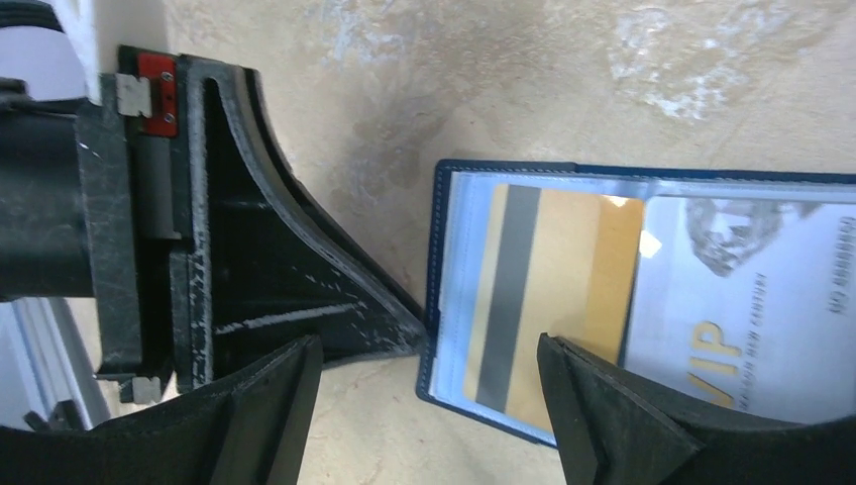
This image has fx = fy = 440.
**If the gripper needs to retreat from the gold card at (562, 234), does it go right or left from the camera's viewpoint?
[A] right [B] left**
B

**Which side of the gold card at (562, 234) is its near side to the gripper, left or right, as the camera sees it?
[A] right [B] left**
B

